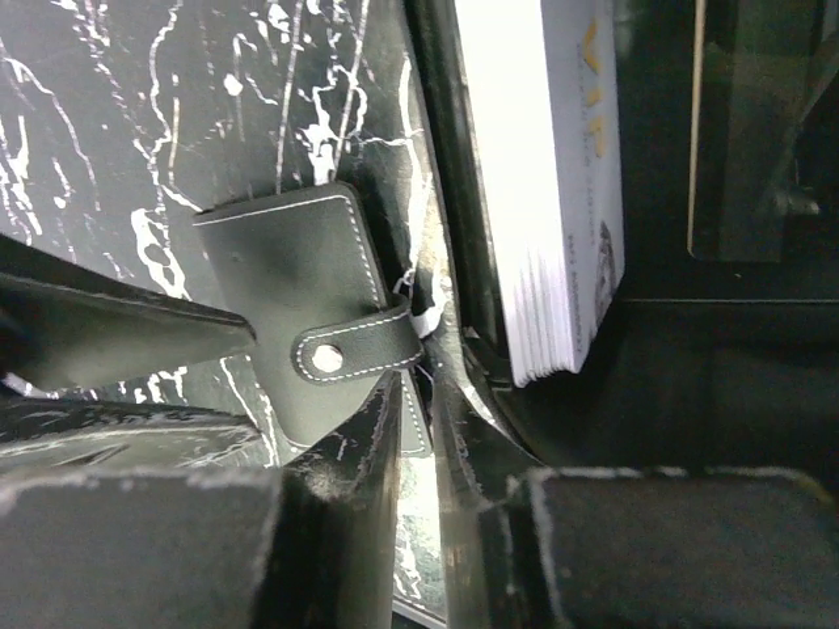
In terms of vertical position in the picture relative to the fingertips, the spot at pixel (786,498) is further down.
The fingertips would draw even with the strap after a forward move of 2.2 cm.
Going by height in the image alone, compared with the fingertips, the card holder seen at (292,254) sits higher.
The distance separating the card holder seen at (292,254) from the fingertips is 6.5 cm.
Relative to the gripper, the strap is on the left.
